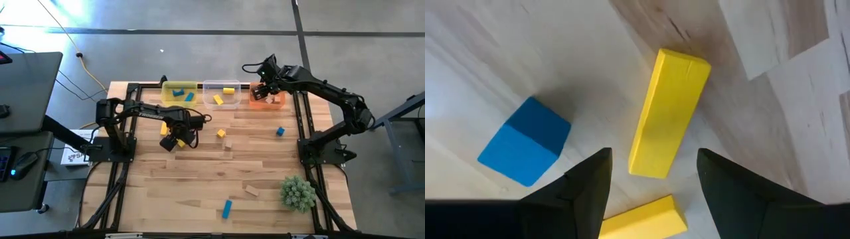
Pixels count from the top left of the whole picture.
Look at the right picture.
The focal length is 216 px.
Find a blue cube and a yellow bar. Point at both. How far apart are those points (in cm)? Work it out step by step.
Blue cube: at (524, 149), depth ≈ 10.2 cm
Yellow bar: at (669, 111), depth ≈ 10.8 cm
Difference in the image plane ≈ 7.2 cm
Depth difference = 10.8 − 10.2 = 0.6 cm
Distance = √(difference in the image plane² + depth difference²) = √(7.2² + 0.6²) = 7.2 cm
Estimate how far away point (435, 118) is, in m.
0.12
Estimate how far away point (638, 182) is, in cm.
15.4
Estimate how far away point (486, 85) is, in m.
0.11
